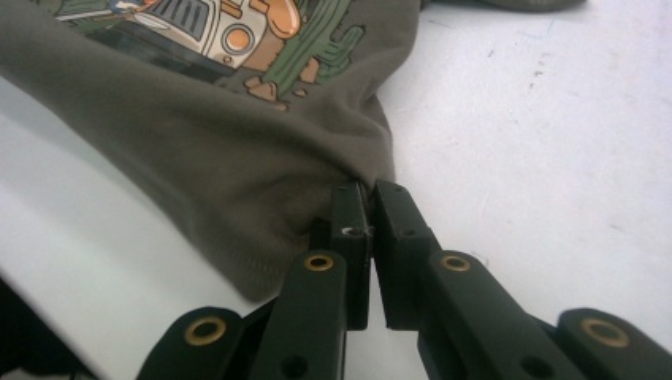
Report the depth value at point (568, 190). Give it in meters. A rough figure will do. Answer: 0.14 m.
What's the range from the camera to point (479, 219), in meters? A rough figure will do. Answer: 0.14 m.
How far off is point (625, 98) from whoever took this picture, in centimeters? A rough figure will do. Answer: 17 cm.
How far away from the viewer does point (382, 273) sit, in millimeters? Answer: 82 mm.
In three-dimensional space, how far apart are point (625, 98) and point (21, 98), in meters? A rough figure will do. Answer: 0.32 m.
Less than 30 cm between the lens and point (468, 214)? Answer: Yes.
